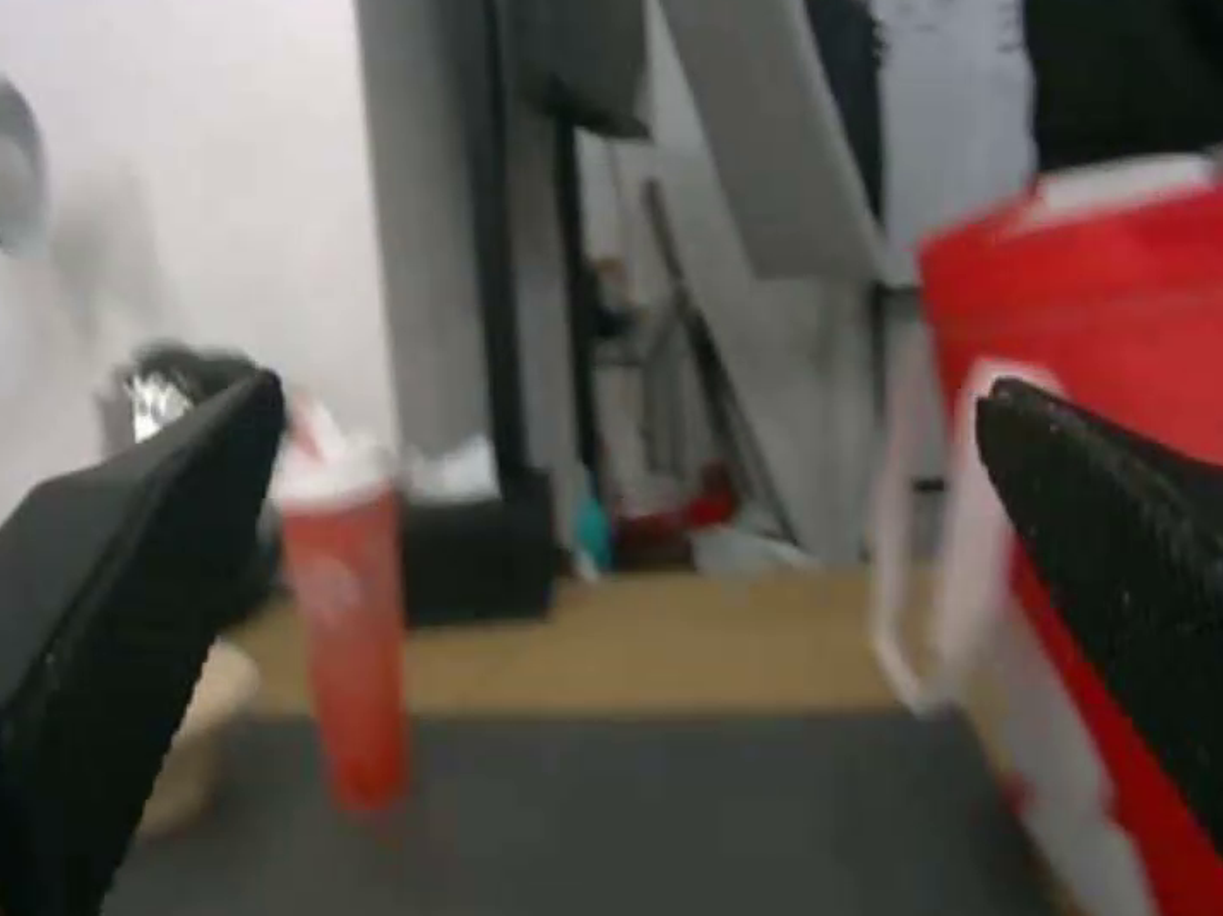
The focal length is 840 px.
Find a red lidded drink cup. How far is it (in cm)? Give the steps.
Pixel: (348, 625)
Edges: (298, 611), (403, 597)
Size in pixels = √((403 - 298)² + (611 - 597)²) = 106 px
Real size ≈ 7.1 cm
Distance = focal length × real size / size in pixels = 840 × 7.1 / 106 = 56.3 cm
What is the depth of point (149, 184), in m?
0.953
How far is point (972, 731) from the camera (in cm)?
58.5
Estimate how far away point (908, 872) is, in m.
0.470
